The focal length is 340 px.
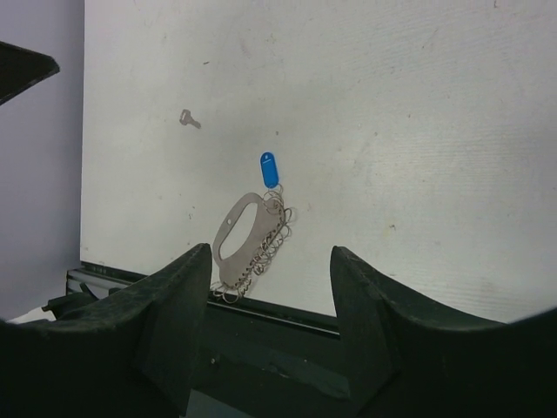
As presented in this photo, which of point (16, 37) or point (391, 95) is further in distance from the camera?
point (16, 37)

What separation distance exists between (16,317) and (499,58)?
0.91m

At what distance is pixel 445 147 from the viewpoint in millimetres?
329

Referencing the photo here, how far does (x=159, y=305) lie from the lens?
0.08 metres

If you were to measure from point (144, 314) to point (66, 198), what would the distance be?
82.8 centimetres

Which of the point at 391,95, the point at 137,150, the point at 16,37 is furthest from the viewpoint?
the point at 16,37

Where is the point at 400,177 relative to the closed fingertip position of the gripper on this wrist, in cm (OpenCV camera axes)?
(13.1, -5.0, 20.4)

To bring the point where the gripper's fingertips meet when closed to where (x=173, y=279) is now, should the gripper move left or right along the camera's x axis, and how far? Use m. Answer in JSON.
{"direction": "left", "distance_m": 0.027}

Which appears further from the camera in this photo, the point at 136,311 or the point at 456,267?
the point at 456,267

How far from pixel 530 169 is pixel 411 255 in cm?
12.8

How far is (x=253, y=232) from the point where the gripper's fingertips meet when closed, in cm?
31.7

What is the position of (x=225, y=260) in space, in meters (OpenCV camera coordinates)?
(-0.073, 0.076, 0.495)

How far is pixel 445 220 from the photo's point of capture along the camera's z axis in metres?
0.33

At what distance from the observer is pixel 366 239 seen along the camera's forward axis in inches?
14.73

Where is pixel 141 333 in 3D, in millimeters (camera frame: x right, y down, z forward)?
(-28, 26, 71)

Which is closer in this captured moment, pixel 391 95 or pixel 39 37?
pixel 391 95

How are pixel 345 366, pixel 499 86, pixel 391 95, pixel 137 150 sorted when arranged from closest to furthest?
pixel 499 86, pixel 391 95, pixel 345 366, pixel 137 150

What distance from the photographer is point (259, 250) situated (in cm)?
45.9

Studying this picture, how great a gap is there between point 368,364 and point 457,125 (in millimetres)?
301

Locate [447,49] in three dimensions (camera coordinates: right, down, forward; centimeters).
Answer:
(16.6, -15.4, 32.8)

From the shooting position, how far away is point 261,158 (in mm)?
458

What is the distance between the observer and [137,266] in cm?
62.1

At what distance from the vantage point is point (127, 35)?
0.65 metres

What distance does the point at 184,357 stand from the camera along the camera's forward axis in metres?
0.10

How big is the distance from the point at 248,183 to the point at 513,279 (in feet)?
1.04

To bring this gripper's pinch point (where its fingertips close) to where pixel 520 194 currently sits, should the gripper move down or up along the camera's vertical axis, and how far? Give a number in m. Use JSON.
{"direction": "up", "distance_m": 0.030}

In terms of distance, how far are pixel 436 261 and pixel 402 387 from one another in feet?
0.97
